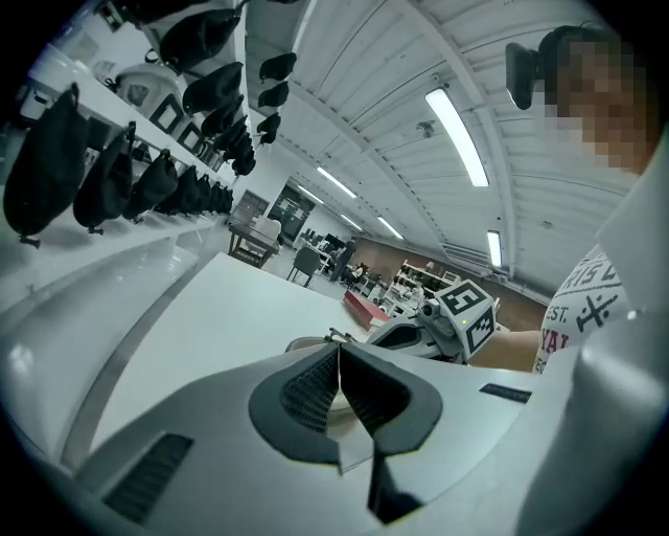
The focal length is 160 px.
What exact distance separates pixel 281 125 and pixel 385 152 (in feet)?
8.08

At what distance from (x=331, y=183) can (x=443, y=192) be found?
2.92m

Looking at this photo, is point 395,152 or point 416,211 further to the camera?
point 416,211

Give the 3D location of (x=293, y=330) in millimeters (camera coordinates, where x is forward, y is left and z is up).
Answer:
(342, 97, -147)

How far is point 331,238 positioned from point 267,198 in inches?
89.08

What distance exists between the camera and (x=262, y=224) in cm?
241.2

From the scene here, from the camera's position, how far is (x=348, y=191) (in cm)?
371.2

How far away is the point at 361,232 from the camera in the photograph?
186.31 inches

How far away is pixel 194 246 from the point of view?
138.8 centimetres

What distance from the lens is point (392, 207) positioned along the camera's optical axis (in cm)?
402.4

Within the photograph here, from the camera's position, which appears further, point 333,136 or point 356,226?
point 356,226

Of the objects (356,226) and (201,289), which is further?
(356,226)

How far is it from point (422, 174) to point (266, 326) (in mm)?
3044

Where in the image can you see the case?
[309,343]

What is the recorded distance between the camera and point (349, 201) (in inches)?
176.20

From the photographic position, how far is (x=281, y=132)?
308.6cm

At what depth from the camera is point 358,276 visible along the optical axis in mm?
4376

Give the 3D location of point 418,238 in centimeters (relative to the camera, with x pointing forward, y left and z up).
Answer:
(440.4, -251.3, 85.1)
